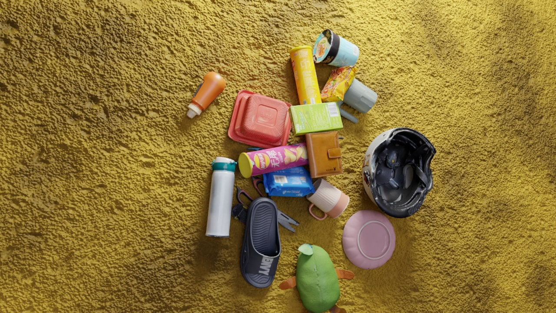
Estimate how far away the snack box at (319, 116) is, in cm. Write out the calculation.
Edge pixels: (291, 121), (340, 114)
Actual size across the view ≈ 14.6 cm
Size in the image = √((340 − 291)² + (121 − 114)²) = 49 px
Focal length ≈ 400 px
Distance from the camera = focal length × actual size ÷ size in the image = 400 × 14.6 ÷ 49 = 119.2 cm
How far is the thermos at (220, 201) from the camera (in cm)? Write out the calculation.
Edge pixels: (224, 157), (216, 236)
Actual size across the view ≈ 22.7 cm
Size in the image = √((224 − 216)² + (236 − 157)²) = 79 px
Distance from the camera = focal length × actual size ÷ size in the image = 400 × 22.7 ÷ 79 = 114.9 cm
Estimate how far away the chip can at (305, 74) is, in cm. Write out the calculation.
Edge pixels: (299, 46), (310, 104)
Actual size across the view ≈ 18.5 cm
Size in the image = √((310 − 299)² + (104 − 46)²) = 59 px
Distance from the camera = focal length × actual size ÷ size in the image = 400 × 18.5 ÷ 59 = 125.4 cm
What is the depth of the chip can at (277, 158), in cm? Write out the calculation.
Edge pixels: (238, 166), (307, 155)
Actual size across the view ≈ 20.1 cm
Size in the image = √((307 − 238)² + (166 − 155)²) = 70 px
Distance from the camera = focal length × actual size ÷ size in the image = 400 × 20.1 ÷ 70 = 114.9 cm
